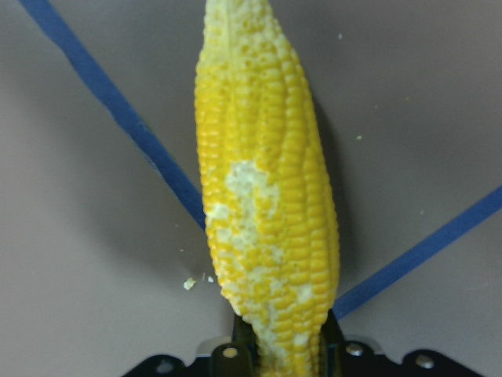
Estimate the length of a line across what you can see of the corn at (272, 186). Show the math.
Real size: about 4.3 cm
Endpoints: (202, 194), (327, 180)
Size in the image = sqrt((327 - 202)^2 + (194 - 180)^2) = 126 px
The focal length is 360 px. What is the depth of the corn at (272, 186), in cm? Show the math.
Distance from the camera = focal length * real size / size in the image = 360 * 4.3 / 126 = 12.3 cm
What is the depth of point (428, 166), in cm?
16.5
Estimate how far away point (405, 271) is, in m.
0.172
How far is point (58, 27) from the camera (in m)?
0.148
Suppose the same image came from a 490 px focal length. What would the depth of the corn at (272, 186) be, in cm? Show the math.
Distance from the camera = focal length * real size / size in the image = 490 * 4.3 / 126 = 16.7 cm
